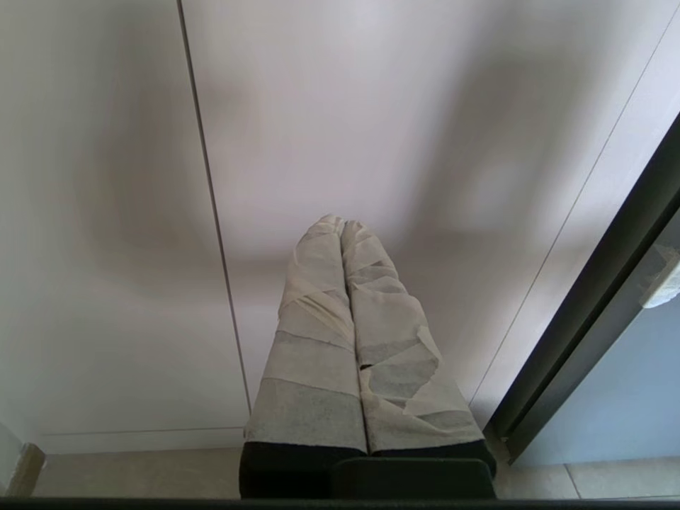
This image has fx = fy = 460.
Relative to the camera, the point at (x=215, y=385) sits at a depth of 0.826m.
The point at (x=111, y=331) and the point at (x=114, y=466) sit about 0.485m from each other.
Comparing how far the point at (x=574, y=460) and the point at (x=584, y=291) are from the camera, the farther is the point at (x=574, y=460).
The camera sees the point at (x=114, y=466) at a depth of 0.970m.
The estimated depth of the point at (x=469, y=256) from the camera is 0.663m.
